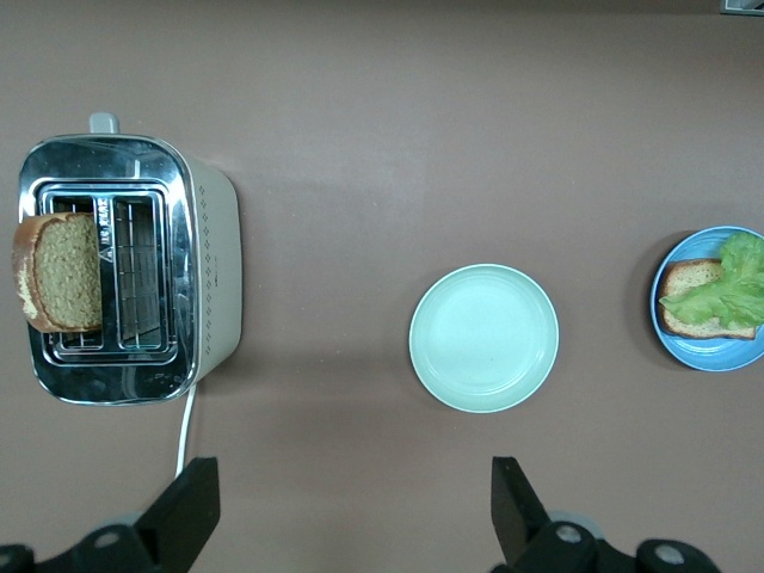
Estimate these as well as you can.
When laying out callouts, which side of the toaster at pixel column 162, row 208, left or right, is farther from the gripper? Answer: left
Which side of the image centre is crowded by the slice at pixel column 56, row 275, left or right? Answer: left
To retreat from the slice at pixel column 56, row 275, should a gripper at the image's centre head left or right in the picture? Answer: right
